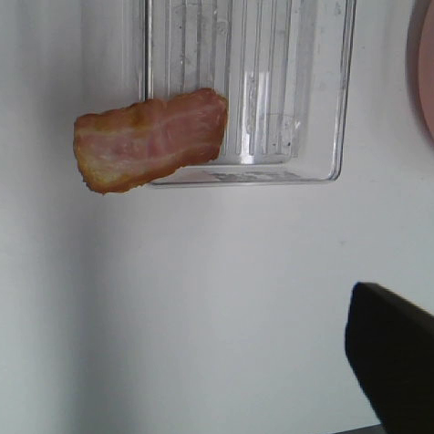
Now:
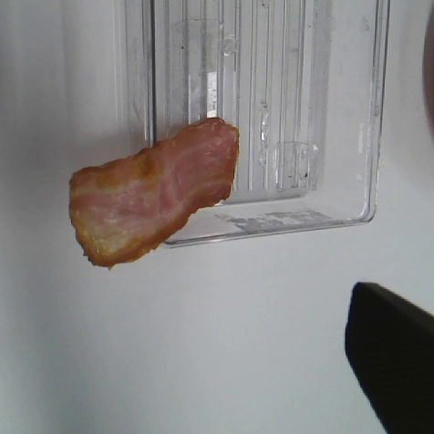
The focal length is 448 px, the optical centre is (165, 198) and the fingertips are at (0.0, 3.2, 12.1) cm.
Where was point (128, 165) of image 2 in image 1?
[121, 114]
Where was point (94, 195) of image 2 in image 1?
[93, 135]
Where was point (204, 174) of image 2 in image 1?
[195, 136]
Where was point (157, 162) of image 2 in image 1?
[147, 116]
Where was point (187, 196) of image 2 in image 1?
[177, 152]
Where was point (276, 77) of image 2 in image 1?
[264, 56]
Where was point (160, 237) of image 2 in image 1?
[147, 177]
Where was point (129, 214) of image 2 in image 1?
[121, 154]
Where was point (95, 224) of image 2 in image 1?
[93, 159]
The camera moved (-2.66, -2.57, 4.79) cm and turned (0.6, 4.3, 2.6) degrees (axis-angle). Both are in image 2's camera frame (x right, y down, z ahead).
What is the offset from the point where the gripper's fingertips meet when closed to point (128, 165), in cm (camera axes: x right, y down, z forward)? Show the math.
In image 1: (121, 114)
Lens distortion: small
With the camera's turn undone = (121, 114) rotated by (-0.6, -4.3, -2.6) degrees = (83, 121)
Shift in x = 83 − 128 = -45 px
Pixels from centre = 83 − 165 = -82 px
Depth = (focal length × move right − pixels from centre × move ahead) ÷ shift = (448 × (-2.66) − (-82) × 4.79) ÷ (-45) = (-1191.68 − (-392.78)) ÷ (-45) = -798.9 ÷ (-45) = 17.8 cm
Right of the camera = (x − centre x) × depth ÷ focal length = (128 − 165) × 17.8 ÷ 448 = -1.5 cm
Down from the camera = (y − centre y) × depth ÷ focal length = (165 − 198) × 17.8 ÷ 448 = -1.3 cm
From the fingertips = (right, down, depth) − fingertips = (-1.5, -1.3, 17.8) − (0.0, 3.2, 12.1) = (-1.5, -4.5, 5.7) cm
Between the fingers? no
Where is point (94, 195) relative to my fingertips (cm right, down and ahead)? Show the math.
In image 1: (93, 135)
Lens distortion: small
With the camera's turn undone = (93, 135) rotated by (-0.6, -4.3, -2.6) degrees = (55, 143)
Shift in y = 143 − 195 = -52 px
Pixels from centre = 143 − 198 = -55 px
Depth = (focal length × move down − pixels from centre × move ahead) ÷ shift = (448 × (-2.57) − (-55) × 4.79) ÷ (-52) = (-1151.36 − (-263.45)) ÷ (-52) = -887.91 ÷ (-52) = 17.1 cm
Right of the camera = (x − centre x) × depth ÷ focal length = (94 − 165) × 17.1 ÷ 448 = -2.7 cm
Down from the camera = (y − centre y) × depth ÷ focal length = (195 − 198) × 17.1 ÷ 448 = -0.1 cm
From the fingertips = (right, down, depth) − fingertips = (-2.7, -0.1, 17.1) − (0.0, 3.2, 12.1) = (-2.7, -3.3, 5.0) cm
Between the fingers? no
